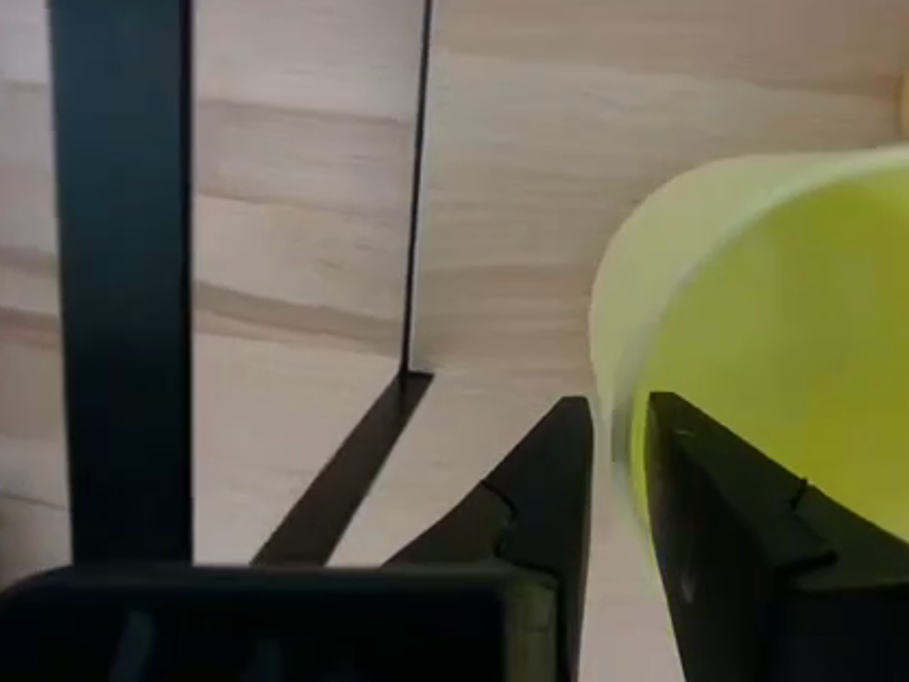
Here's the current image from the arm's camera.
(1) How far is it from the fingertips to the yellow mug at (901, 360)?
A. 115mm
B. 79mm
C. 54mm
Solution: B
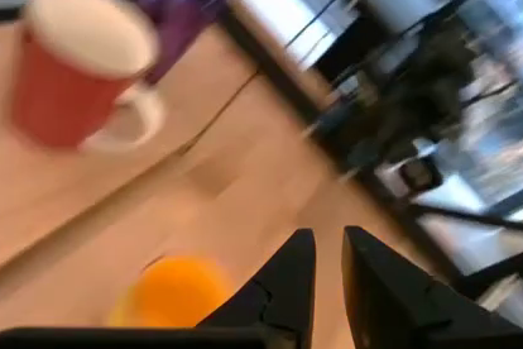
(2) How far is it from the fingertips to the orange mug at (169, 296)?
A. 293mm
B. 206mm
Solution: A
